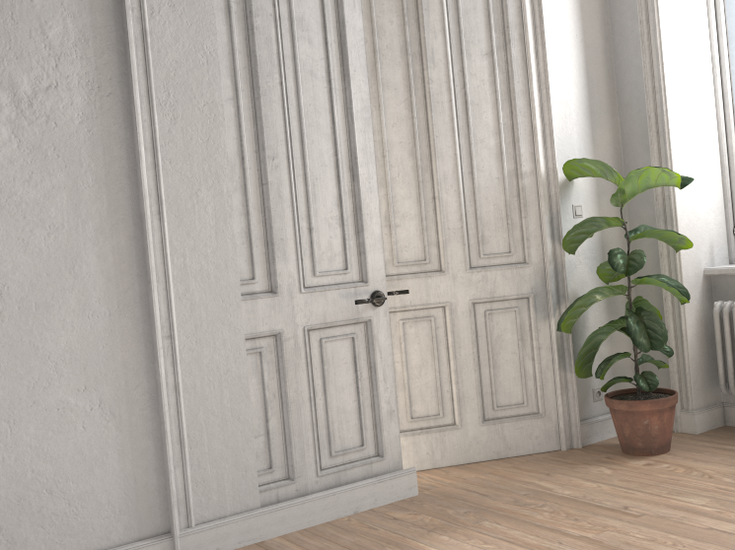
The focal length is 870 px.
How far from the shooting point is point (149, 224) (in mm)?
3642

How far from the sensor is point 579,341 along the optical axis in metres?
5.02

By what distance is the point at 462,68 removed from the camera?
4825 mm

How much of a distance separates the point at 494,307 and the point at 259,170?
1.63 meters

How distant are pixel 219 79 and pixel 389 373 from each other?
5.28 ft

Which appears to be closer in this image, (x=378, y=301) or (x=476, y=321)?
(x=378, y=301)

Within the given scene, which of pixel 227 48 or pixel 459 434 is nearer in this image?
pixel 227 48

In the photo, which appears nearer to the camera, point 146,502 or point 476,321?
point 146,502

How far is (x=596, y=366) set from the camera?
16.7 ft

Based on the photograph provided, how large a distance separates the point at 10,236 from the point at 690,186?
366 centimetres

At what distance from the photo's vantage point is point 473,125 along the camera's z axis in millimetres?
4842

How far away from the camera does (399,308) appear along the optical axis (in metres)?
4.76

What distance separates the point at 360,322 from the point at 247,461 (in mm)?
854

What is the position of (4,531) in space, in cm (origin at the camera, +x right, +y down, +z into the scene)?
(-135, 95, 335)

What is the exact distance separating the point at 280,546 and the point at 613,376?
7.74 feet

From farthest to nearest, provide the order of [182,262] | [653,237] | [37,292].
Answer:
1. [653,237]
2. [182,262]
3. [37,292]

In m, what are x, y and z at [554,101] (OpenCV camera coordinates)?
(1.08, -1.00, 4.96)

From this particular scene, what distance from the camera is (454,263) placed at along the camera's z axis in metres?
4.81

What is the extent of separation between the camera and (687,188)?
5019mm

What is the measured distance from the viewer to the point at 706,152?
5.13 meters

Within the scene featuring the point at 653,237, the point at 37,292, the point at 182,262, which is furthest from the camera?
the point at 653,237

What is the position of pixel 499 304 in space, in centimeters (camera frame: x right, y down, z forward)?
(74, 16, 488)

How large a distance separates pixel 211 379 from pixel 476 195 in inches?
73.4
